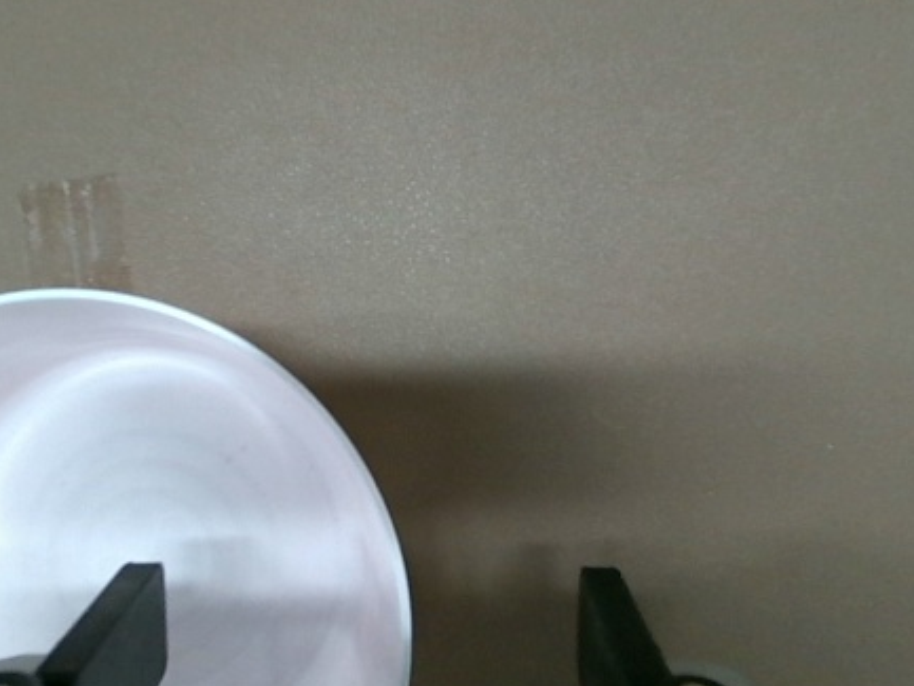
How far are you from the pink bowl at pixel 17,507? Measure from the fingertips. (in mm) That's about 83 mm.
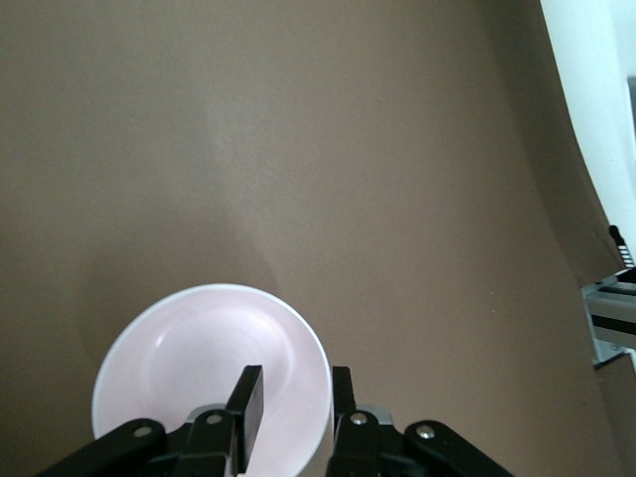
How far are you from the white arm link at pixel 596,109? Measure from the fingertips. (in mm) That's about 350 mm.
